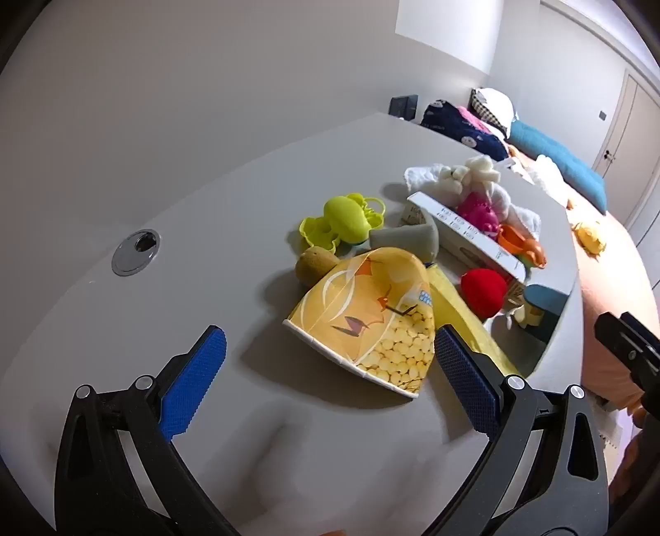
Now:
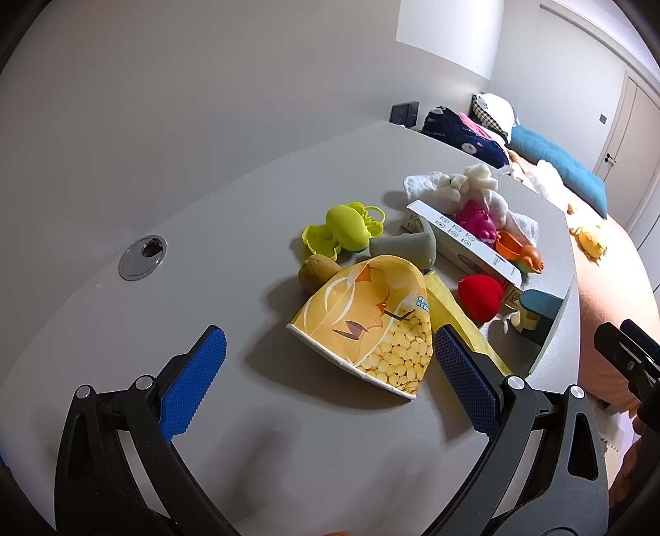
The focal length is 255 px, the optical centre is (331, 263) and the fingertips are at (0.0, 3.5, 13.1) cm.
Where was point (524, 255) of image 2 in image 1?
[527, 249]
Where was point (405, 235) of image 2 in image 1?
[406, 227]
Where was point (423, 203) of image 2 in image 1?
[424, 195]
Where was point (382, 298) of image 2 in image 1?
[383, 292]
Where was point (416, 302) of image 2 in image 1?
[418, 296]
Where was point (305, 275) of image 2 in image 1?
[303, 268]
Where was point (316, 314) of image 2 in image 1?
[314, 310]
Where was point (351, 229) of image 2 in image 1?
[350, 220]
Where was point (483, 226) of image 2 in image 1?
[486, 219]
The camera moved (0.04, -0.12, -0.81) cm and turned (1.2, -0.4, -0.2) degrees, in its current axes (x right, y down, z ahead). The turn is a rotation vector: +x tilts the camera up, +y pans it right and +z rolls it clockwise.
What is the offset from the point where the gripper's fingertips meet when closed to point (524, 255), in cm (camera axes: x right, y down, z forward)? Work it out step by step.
In image 1: (527, 249)
Lens distortion: too large to triangulate
Estimated depth ≈ 23.0 cm
Right of the camera ≈ 22.0 cm
Down from the camera ≈ -0.9 cm
From the fingertips = (right, down, depth) − fingertips = (22.0, -0.9, 23.0) − (0.0, 3.5, 13.1) = (22.0, -4.4, 9.9) cm
Between the fingers? no
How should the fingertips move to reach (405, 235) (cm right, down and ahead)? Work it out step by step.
In image 1: (406, 227)
Lens distortion: small
Without the rotation = (406, 227) rotated by (-1.2, 0.4, 0.2) degrees = (408, 233)
Parallax in x = 408 − 405 = 3 px, too small to triangulate
Estimated depth ≈ 20.8 cm
Right of the camera ≈ 6.2 cm
Down from the camera ≈ -2.4 cm
From the fingertips = (right, down, depth) − fingertips = (6.2, -2.4, 20.8) − (0.0, 3.5, 13.1) = (6.2, -5.9, 7.7) cm
Between the fingers? no
